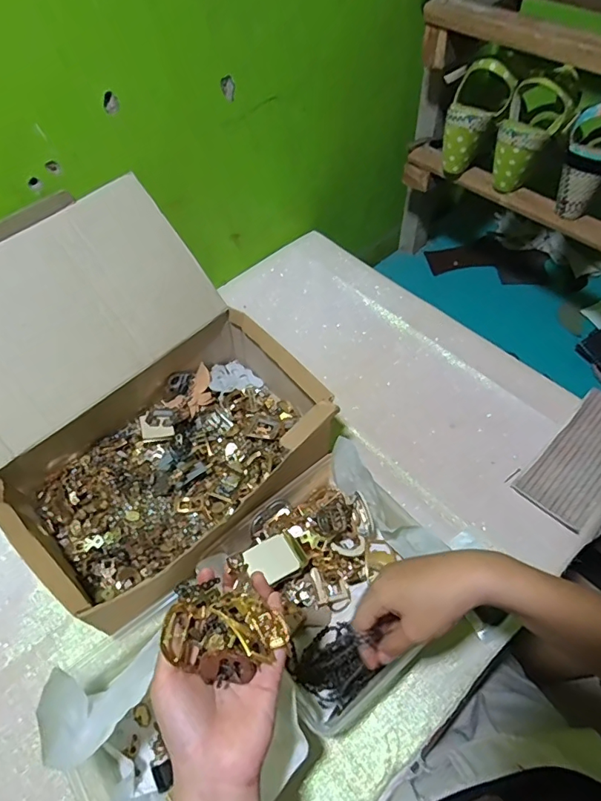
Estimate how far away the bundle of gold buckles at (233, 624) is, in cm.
33.8
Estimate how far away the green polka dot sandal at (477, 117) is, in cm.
69.7
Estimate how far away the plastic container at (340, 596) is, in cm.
49.2
